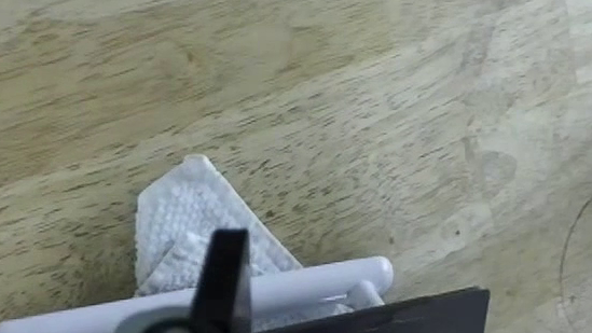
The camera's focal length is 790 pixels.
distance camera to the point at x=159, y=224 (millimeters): 371
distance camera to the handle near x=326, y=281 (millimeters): 399
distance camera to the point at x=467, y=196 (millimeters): 467
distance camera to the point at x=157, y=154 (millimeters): 379
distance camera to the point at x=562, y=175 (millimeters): 498
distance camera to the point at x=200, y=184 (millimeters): 380
